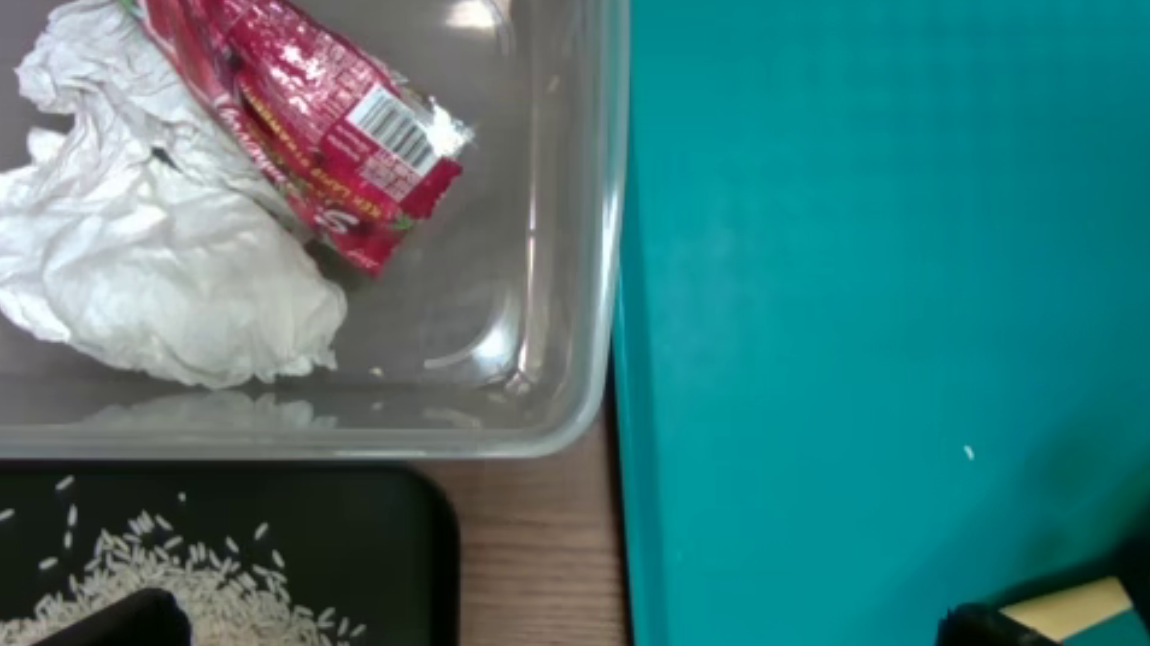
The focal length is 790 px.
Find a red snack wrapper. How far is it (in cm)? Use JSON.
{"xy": [355, 145], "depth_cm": 26.2}
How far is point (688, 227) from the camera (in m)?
0.305
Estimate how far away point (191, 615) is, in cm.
28.1
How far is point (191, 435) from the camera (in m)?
0.242
